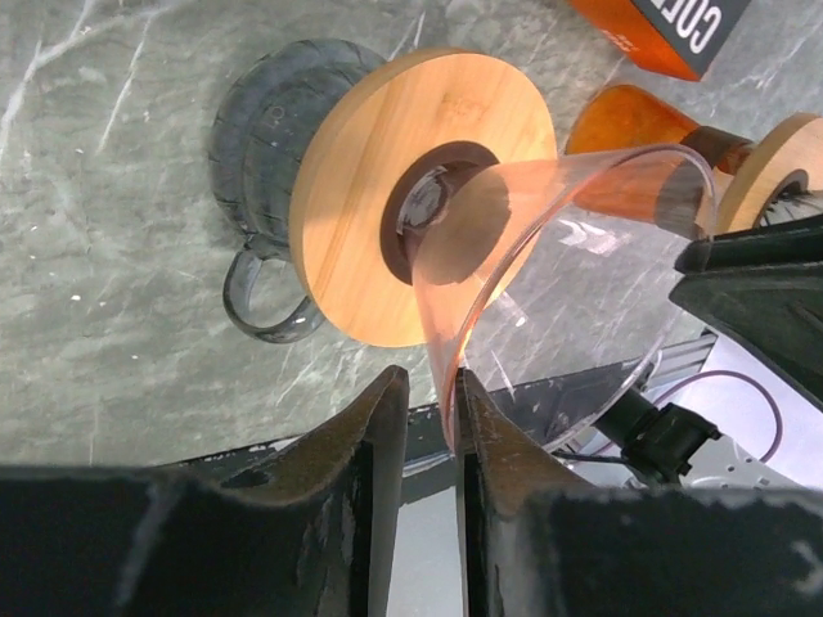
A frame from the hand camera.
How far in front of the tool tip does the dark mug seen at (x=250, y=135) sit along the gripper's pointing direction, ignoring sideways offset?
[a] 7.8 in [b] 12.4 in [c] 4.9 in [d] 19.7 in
[c] 4.9 in

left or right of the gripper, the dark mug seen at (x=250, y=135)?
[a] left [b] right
[a] left

